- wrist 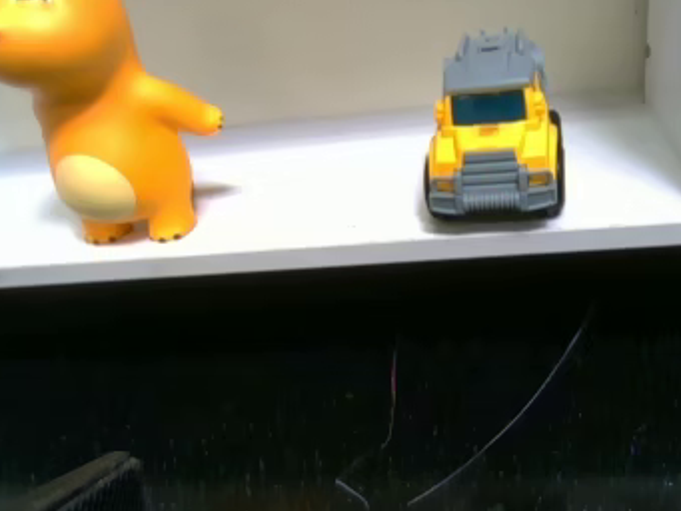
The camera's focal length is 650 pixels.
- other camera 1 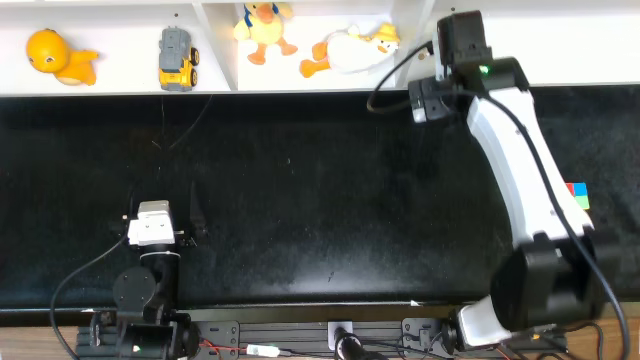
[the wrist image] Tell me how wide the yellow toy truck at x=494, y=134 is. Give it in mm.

54 mm

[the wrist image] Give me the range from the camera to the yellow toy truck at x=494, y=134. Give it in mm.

280 mm

